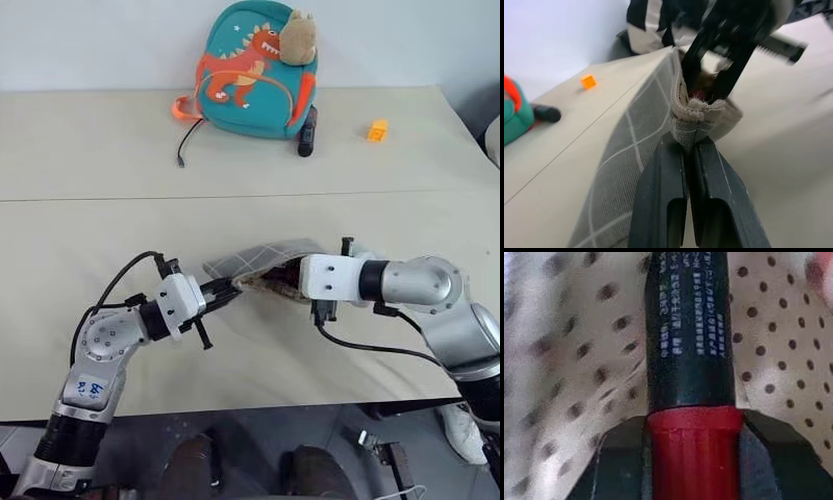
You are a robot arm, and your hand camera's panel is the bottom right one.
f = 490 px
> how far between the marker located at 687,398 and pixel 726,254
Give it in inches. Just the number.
1.2
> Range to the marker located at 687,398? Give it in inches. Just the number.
3.7
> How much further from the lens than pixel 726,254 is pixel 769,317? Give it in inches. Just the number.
1.2
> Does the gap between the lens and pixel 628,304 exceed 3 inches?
yes
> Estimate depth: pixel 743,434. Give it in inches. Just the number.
3.7
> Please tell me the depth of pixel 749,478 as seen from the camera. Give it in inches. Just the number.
3.6
